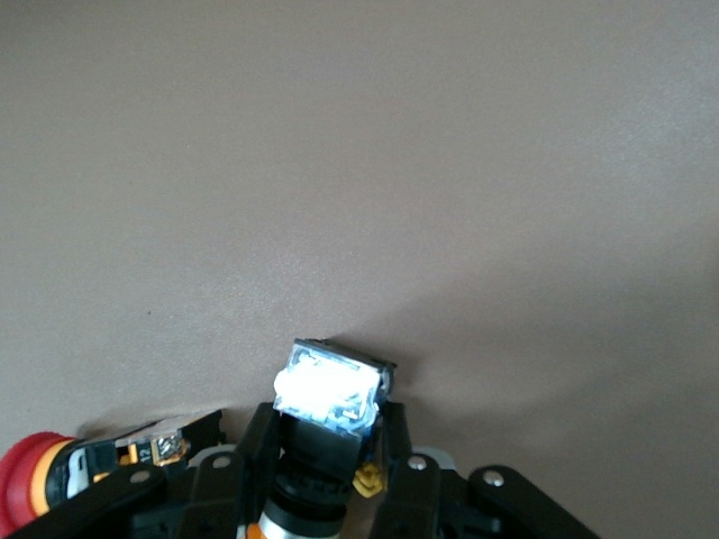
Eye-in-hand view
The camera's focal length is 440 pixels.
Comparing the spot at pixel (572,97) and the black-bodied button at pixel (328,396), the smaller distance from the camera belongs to the black-bodied button at pixel (328,396).
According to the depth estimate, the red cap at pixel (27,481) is 15.0 cm from the camera.
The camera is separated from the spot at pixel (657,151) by 16.5 cm.
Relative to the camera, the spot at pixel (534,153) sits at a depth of 17.2 cm.
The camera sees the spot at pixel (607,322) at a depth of 16.2 cm.
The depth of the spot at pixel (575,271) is 16.5 cm.
